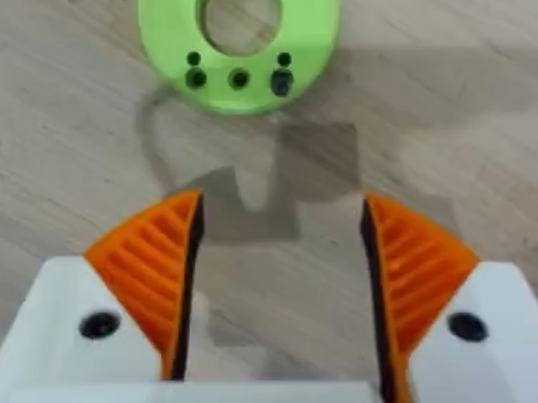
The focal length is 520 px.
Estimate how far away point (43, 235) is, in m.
0.262
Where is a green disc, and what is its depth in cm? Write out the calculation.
Location: (239, 85)
Endpoints: (140, 26), (337, 26)
Size in pixels = 337 − 140 = 197 px
Physical size ≈ 8.6 cm
Depth = focal length × physical size ÷ size in pixels = 520 × 8.6 ÷ 197 = 22.7 cm
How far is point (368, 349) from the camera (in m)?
0.274
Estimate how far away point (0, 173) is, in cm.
25.5
